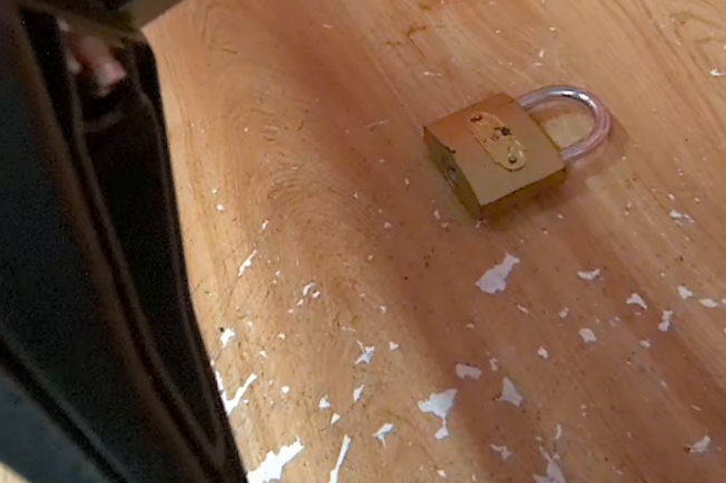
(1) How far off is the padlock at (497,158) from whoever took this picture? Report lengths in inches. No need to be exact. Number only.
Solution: 12
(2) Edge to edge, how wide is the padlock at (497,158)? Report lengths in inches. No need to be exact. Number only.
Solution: 2
